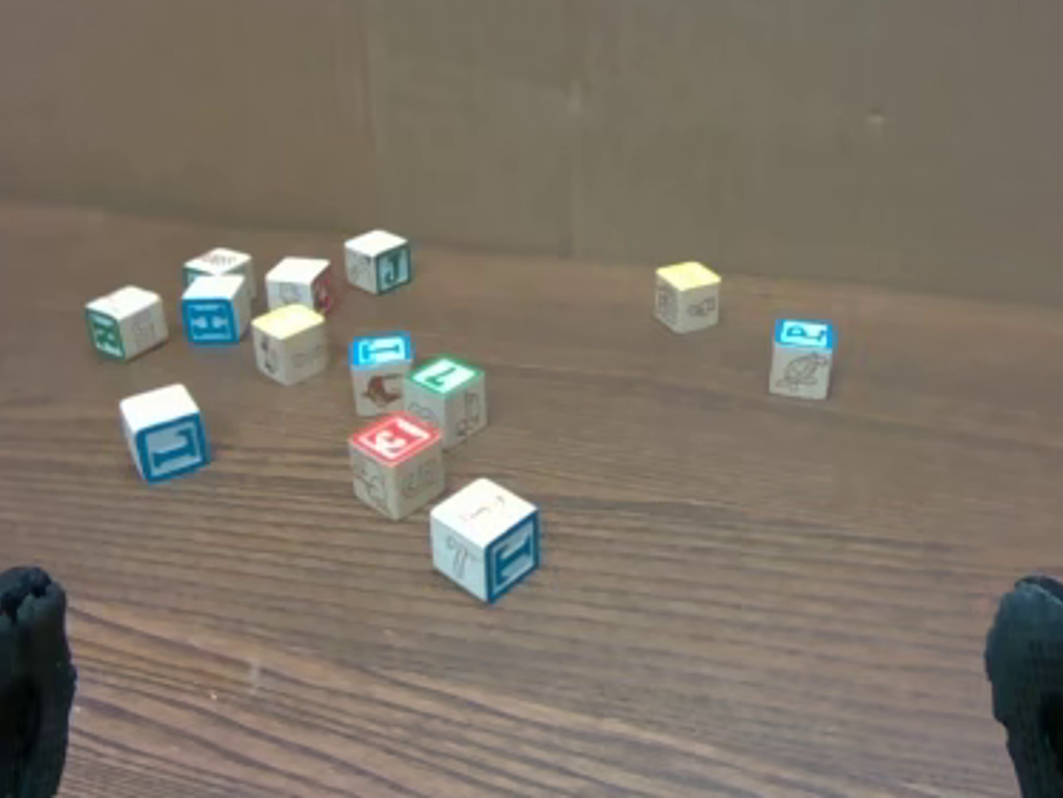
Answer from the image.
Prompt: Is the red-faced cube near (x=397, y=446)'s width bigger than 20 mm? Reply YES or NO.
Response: YES.

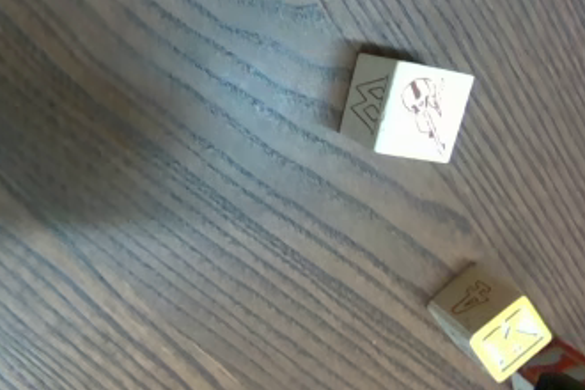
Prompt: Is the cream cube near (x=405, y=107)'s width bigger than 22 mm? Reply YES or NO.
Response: YES.

